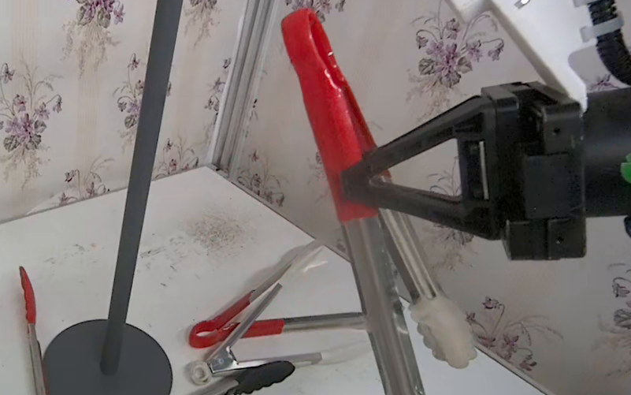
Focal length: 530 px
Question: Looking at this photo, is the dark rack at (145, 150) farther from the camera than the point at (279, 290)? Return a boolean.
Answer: false

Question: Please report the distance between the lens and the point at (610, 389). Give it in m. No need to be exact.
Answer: It's roughly 0.83 m from the lens.

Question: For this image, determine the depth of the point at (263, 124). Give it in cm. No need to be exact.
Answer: 103 cm.

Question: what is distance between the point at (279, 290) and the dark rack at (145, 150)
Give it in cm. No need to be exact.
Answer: Somewhere around 32 cm.

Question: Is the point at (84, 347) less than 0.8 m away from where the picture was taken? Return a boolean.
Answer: true

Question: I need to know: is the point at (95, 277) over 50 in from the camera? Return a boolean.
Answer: false

